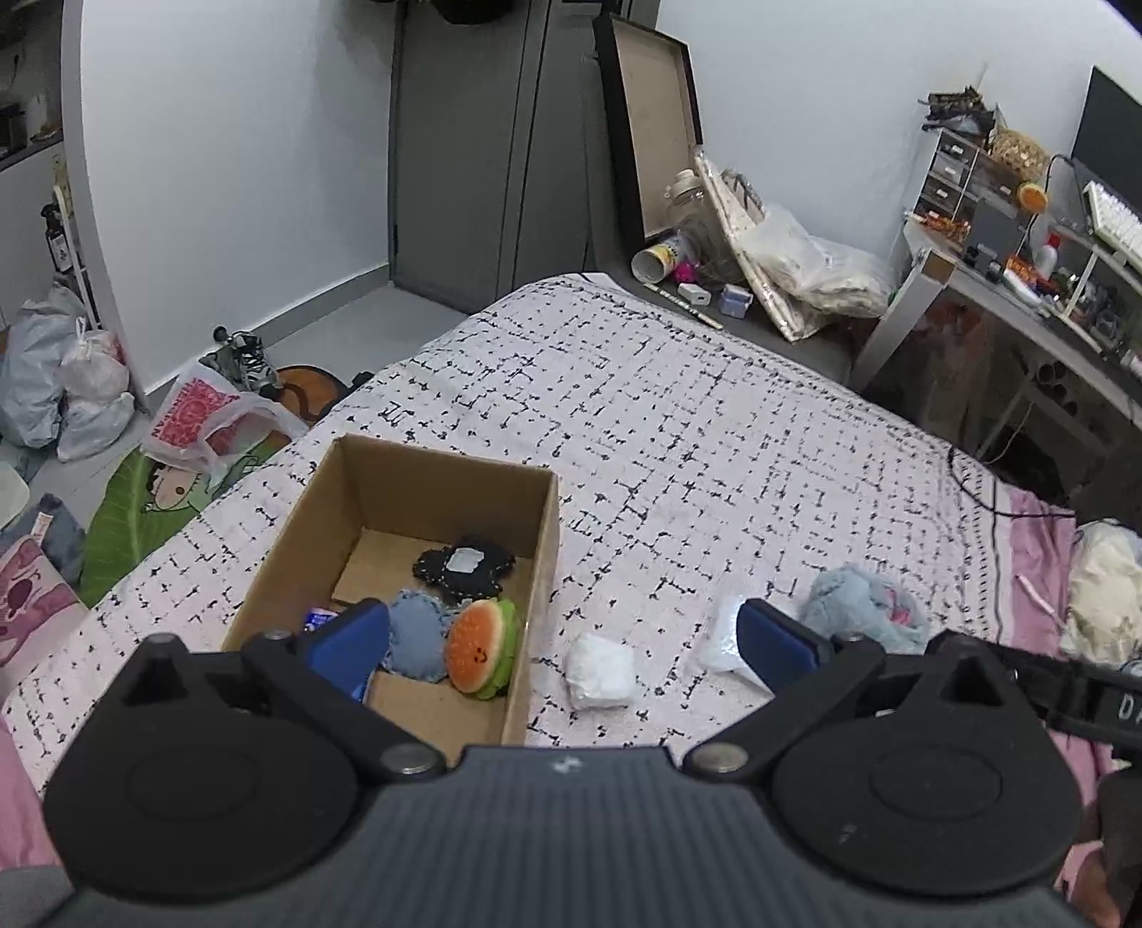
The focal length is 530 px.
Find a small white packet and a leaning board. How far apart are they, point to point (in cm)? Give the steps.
Small white packet: pixel (600, 668), depth ≈ 30.6 cm
Leaning board: pixel (657, 129), depth ≈ 79.1 cm
Gap across the image ≈ 74.7 cm
Depth gap = 79.1 - 30.6 = 48.5 cm
Straight-line distance = √(gap across the image² + depth gap²) = √(74.7² + 48.5²) = 89.1 cm
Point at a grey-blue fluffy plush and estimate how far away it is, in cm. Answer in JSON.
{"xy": [864, 607], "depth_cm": 30.2}
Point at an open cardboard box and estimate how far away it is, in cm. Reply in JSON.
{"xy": [547, 543], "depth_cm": 30.4}
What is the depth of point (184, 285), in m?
0.985
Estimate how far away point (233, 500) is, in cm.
38.2
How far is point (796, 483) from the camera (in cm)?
48.6
